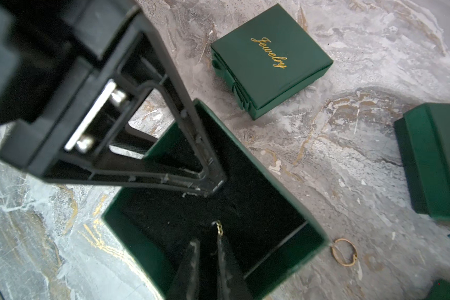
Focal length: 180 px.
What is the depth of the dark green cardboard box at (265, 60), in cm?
17.4
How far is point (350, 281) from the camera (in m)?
0.15
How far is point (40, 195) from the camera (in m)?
0.20
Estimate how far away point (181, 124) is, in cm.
7.9
